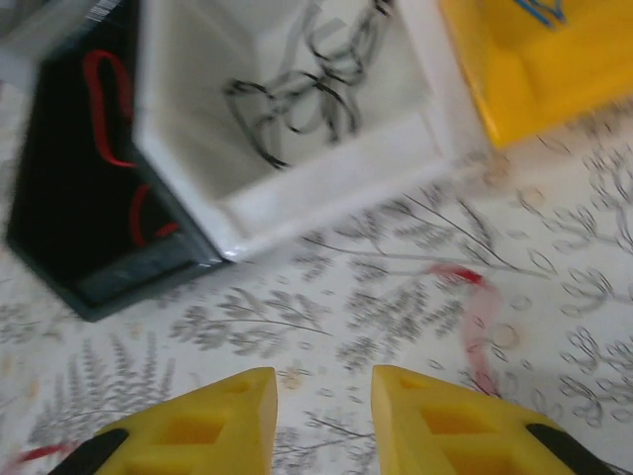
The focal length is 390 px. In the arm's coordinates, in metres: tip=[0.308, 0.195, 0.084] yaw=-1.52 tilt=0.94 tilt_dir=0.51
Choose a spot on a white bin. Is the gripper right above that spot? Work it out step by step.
White bin: pixel (199, 44)
Spot straight below the gripper: (421, 383)
Offset right in the picture ~ -0.080 m
Offset up in the picture ~ 0.170 m
Picture right, in the arm's axes = (cos(yaw), sin(yaw)) = (cos(-1.52), sin(-1.52)) = (0.051, -0.999)
Picture up, in the arm's axes = (-sin(yaw), cos(yaw)) = (0.999, 0.051)
Move = offset right * picture right + offset up * picture up = -0.080 * (0.051, -0.999) + 0.170 * (0.999, 0.051) = (0.166, 0.089) m
Target = tip + move = (0.308, 0.195) + (0.166, 0.089) = (0.474, 0.284) m
Length of the move = sqrt(0.166**2 + 0.089**2) = 0.188 m
Lined up (within 0.02 m)? 0.188 >= 0.02, so no
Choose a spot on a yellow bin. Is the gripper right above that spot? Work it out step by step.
Yellow bin: pixel (535, 74)
Spot straight below the gripper: (421, 383)
Offset right in the picture ~ 0.061 m
Offset up in the picture ~ 0.086 m
Picture right, in the arm's axes = (cos(yaw), sin(yaw)) = (cos(-1.52), sin(-1.52)) = (0.051, -0.999)
Picture up, in the arm's axes = (-sin(yaw), cos(yaw)) = (0.999, 0.051)
Move = offset right * picture right + offset up * picture up = 0.061 * (0.051, -0.999) + 0.086 * (0.999, 0.051) = (0.089, -0.057) m
Target = tip + move = (0.308, 0.195) + (0.089, -0.057) = (0.397, 0.138) m
Length of the move = sqrt(0.089**2 + (-0.057)**2) = 0.106 m
Lined up (within 0.02 m)? 0.106 >= 0.02, so no
